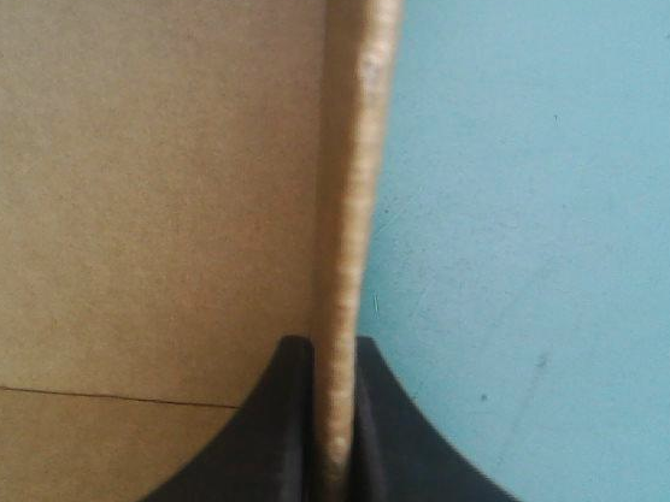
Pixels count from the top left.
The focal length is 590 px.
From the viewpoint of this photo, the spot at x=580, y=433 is 12.9 inches away.
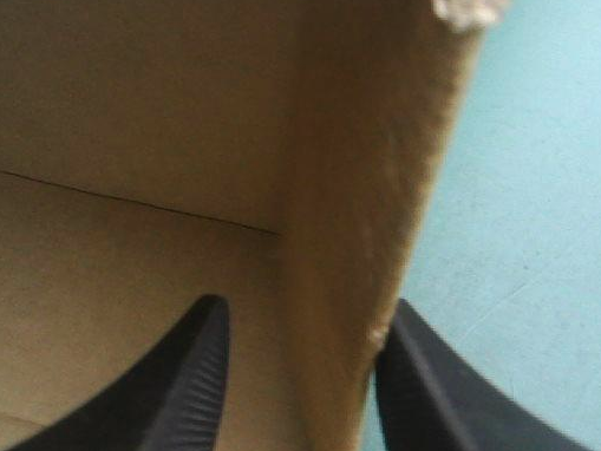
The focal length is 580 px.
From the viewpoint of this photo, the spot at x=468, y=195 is 11.2 inches away.
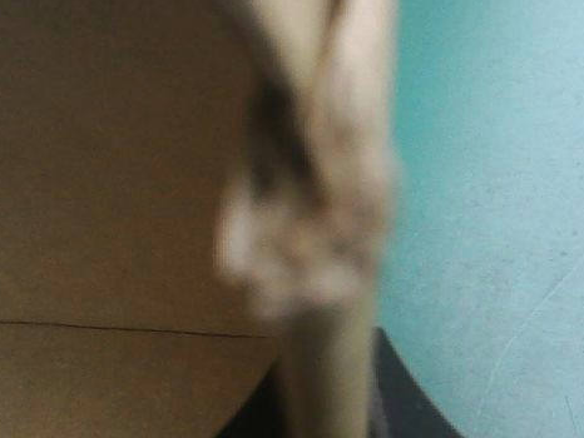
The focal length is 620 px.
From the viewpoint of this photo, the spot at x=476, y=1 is 11.4 inches away.
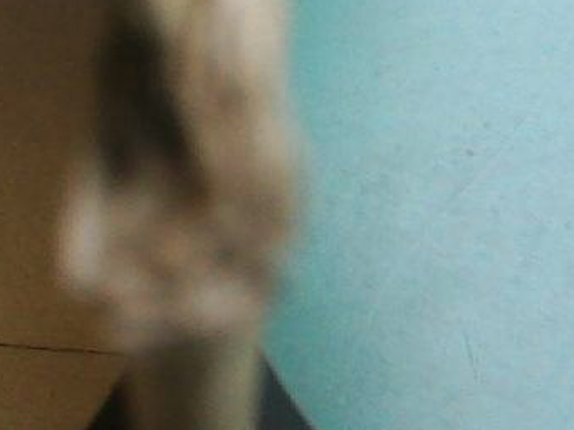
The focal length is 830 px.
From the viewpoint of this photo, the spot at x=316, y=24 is 10.1 inches away.
